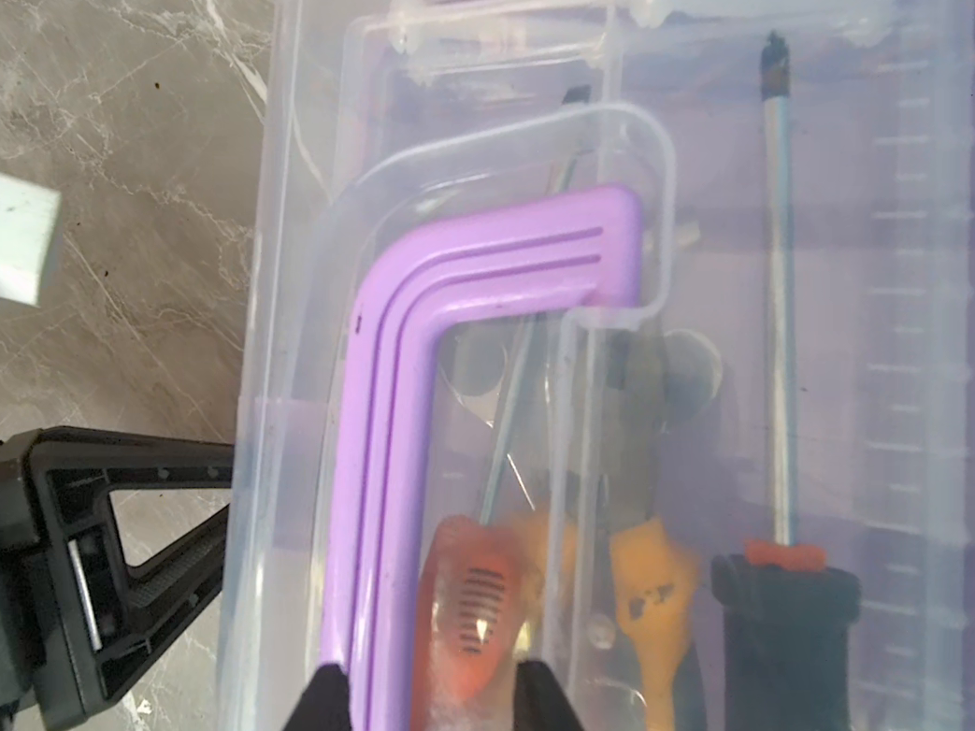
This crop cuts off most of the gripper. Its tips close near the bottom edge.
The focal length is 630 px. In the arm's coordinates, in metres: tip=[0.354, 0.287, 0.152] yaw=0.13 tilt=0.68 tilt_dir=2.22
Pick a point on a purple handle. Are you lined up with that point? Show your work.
Purple handle: at (389, 375)
Where the gripper would land if lowered straight down: (569, 530)
Error right in the picture: about -0.013 m
Error up in the picture: about 0.046 m
Picture right, in the arm's axes = (cos(yaw), sin(yaw)) = (cos(0.13), sin(0.13)) = (0.992, 0.130)
Picture up, in the arm's axes = (-sin(yaw), cos(yaw)) = (-0.130, 0.992)
Move = error right * picture right + error up * picture up = -0.013 * (0.992, 0.130) + 0.046 * (-0.130, 0.992) = (-0.019, 0.044) m
New position = tip + move = (0.354, 0.287) + (-0.019, 0.044) = (0.335, 0.331) m
Distance to move = sqrt((-0.019)^2 + 0.044^2) = 0.048 m
Lined up (within 0.02 m)? 0.048 >= 0.02, so no
